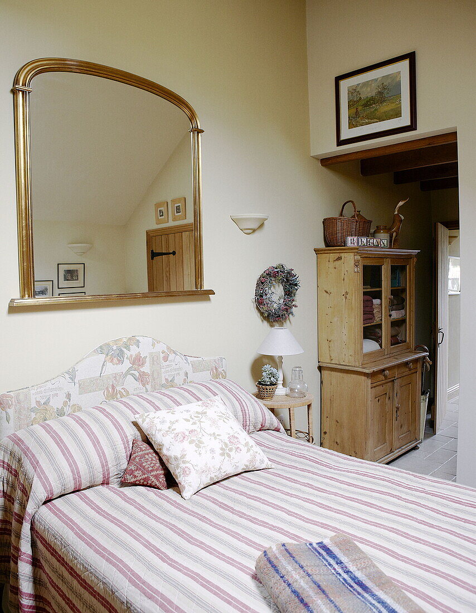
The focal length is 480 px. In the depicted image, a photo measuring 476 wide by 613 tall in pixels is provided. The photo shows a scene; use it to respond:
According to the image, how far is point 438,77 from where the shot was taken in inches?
115

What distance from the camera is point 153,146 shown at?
2.58 metres

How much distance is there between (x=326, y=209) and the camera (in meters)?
3.76

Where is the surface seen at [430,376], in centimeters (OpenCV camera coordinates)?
(209, 76, 518)

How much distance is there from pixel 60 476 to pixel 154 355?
2.86 feet

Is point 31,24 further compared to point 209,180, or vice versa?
point 209,180

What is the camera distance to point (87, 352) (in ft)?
7.52

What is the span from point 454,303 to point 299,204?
3.08 m

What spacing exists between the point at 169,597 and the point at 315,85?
11.1ft

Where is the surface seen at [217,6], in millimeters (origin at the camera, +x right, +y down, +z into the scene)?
(-123, -1810, 2887)

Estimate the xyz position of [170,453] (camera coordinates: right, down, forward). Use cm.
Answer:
(-26, 57, 186)

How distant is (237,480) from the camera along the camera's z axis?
192 cm

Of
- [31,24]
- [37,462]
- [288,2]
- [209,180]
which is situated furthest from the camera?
[288,2]

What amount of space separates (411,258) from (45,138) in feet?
9.96

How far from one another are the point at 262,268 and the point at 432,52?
5.54 ft

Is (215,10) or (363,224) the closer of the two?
(215,10)

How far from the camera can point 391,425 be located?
3.71 metres

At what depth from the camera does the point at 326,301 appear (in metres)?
3.62

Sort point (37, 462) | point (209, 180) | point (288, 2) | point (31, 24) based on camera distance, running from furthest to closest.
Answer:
1. point (288, 2)
2. point (209, 180)
3. point (31, 24)
4. point (37, 462)

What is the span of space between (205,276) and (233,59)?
54.4 inches

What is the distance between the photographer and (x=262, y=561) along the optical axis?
1.27m

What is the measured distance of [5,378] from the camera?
6.64ft

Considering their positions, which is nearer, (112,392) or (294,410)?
(112,392)
